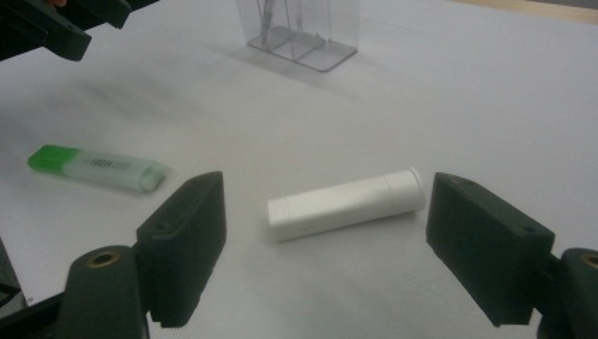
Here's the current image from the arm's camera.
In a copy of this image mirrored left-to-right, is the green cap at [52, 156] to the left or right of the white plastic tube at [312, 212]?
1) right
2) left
1)
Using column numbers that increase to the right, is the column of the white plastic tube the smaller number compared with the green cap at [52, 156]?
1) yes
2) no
2)
